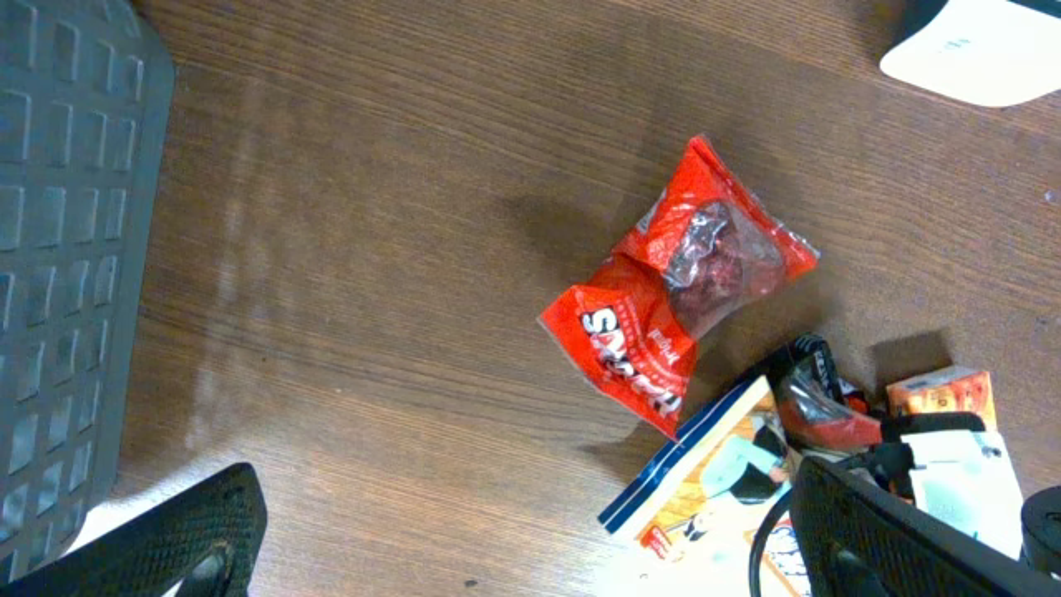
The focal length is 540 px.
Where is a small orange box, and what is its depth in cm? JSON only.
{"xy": [949, 390], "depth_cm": 32.8}
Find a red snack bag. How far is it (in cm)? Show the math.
Location: (708, 254)
Opposite edges: (599, 387), (757, 202)
Size in pixels = √((757 - 599)² + (387 - 202)²) = 243 px
True size ≈ 14.0 cm
Depth = focal length · true size / size in pixels = 540 · 14.0 / 243 = 31.1 cm
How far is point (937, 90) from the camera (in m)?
0.33
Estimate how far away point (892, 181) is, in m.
0.34
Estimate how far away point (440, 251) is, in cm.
33.8
